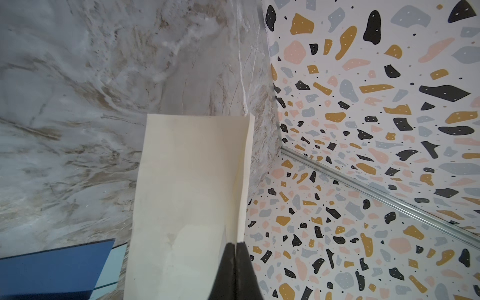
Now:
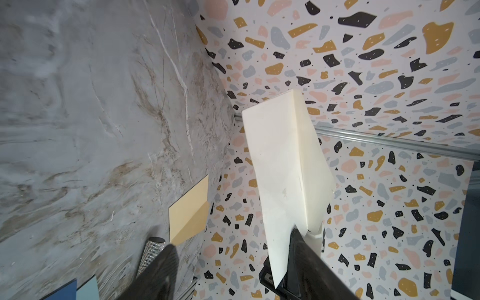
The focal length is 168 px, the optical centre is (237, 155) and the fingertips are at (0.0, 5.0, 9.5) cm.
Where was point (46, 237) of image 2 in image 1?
[112, 196]
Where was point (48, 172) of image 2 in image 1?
[132, 148]
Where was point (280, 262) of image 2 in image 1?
out of view
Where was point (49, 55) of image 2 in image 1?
[165, 68]
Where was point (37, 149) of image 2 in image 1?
[133, 129]
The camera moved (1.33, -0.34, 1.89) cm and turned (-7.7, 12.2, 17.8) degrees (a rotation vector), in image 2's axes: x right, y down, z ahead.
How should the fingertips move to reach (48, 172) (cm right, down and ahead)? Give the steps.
In image 1: (132, 148)
Lens distortion: small
Corrected for the turn = (132, 148) rotated by (7.7, -12.2, -17.8) degrees = (74, 167)
Shift in x = 74 − 48 = 26 px
Pixels from centre = 74 − 237 = -163 px
Depth = (focal length × move right − pixels from centre × move ahead) ÷ shift = (168 × 1.33 − (-163) × 1.89) ÷ 26 = (223.44 − (-308.07)) ÷ 26 = 531.51 ÷ 26 = 20.4 cm
Right of the camera ≈ -23.0 cm
Down from the camera ≈ 1.8 cm
Offset = (right, down, depth) − fingertips = (-23.0, 1.8, 20.4) − (0.0, 5.0, 9.5) = (-23.0, -3.2, 10.9) cm
Between the fingers? no
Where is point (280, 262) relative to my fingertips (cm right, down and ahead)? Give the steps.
In image 1: out of view, so can't triangulate
Depth by eye ≈ 21.4 cm
Right of the camera ≈ 5.5 cm
Down from the camera ≈ 12.7 cm
Offset = (right, down, depth) − fingertips = (5.5, 12.7, 21.4) − (0.0, 5.0, 9.5) = (5.5, 7.7, 11.9) cm
Between the fingers? no
